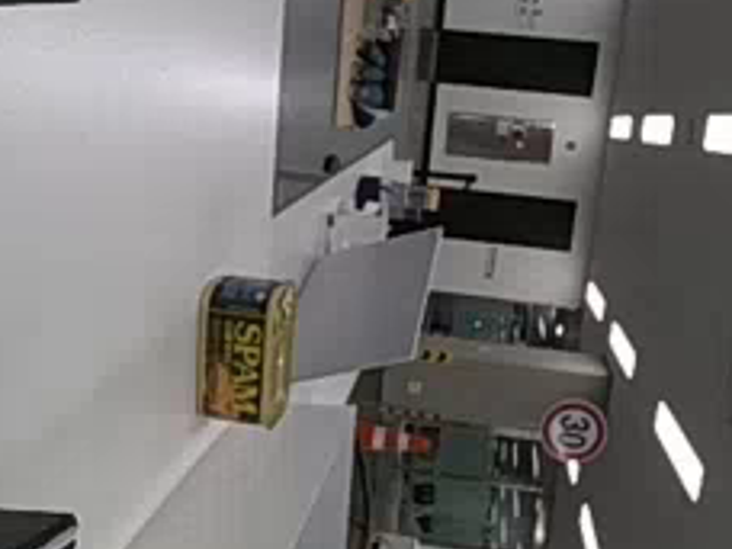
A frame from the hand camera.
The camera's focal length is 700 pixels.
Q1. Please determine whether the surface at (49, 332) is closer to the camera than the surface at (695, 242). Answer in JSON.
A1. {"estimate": true}

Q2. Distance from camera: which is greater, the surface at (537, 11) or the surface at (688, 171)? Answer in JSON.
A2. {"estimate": "surface at (537, 11)"}

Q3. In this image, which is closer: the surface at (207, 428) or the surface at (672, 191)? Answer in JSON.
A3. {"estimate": "surface at (207, 428)"}

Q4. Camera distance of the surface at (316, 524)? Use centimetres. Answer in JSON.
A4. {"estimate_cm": 61}

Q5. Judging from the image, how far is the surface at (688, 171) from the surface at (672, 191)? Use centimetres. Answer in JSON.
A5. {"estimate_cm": 43}

